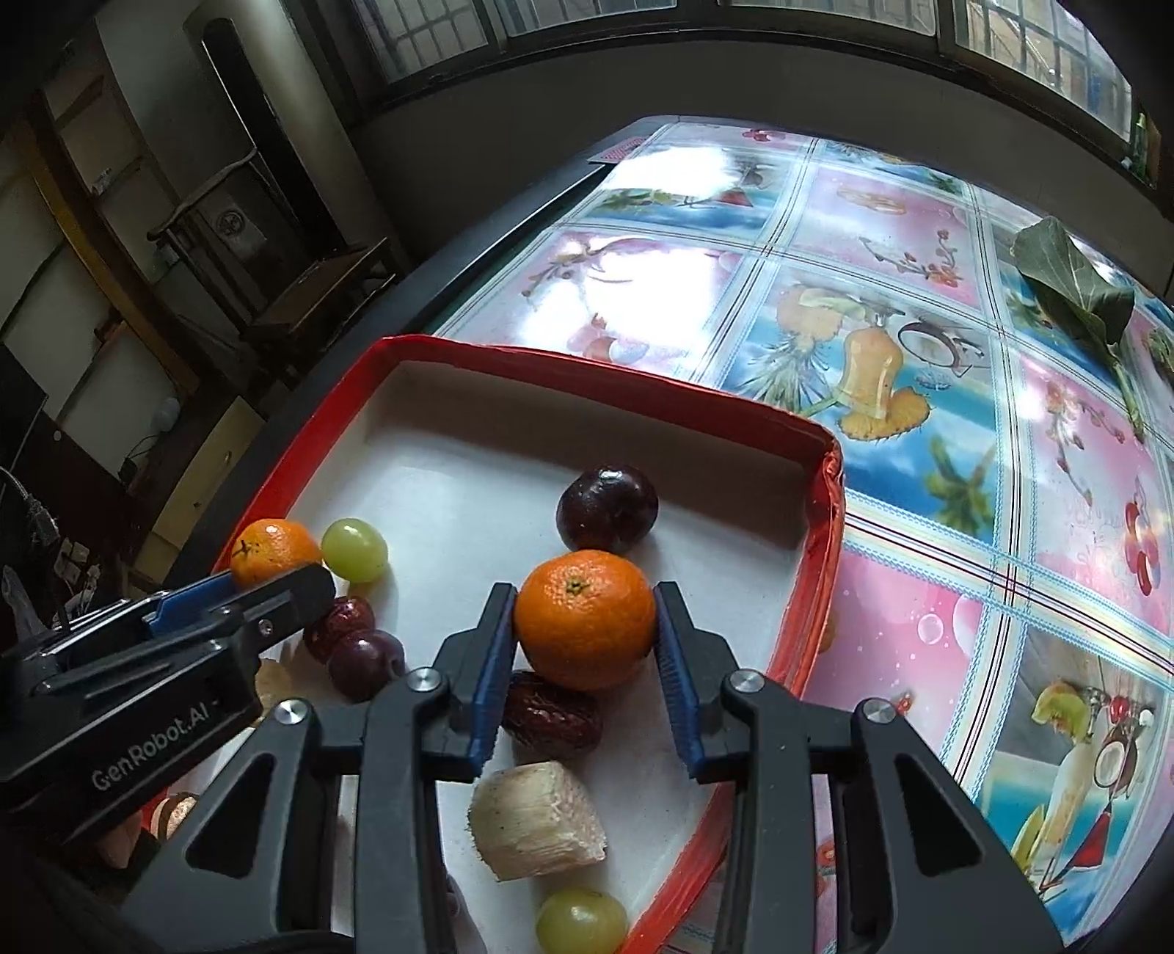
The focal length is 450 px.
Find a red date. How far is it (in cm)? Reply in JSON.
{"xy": [553, 715], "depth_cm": 10.4}
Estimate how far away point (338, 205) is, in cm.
124.6
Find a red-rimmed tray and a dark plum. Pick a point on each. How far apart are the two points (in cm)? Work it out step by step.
Red-rimmed tray: at (821, 528), depth: about 11.0 cm
Dark plum: at (608, 507), depth: about 12.9 cm
Offset in the image plane: about 5.7 cm
Depth offset = 12.9 - 11.0 = 1.9 cm
Straight-line distance = sqrt(offset in the image plane^2 + depth offset^2) = sqrt(5.7^2 + 1.9^2) = 6.0 cm
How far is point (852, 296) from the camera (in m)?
0.186
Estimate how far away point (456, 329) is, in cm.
23.8
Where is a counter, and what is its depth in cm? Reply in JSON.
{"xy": [916, 440], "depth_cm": 14.0}
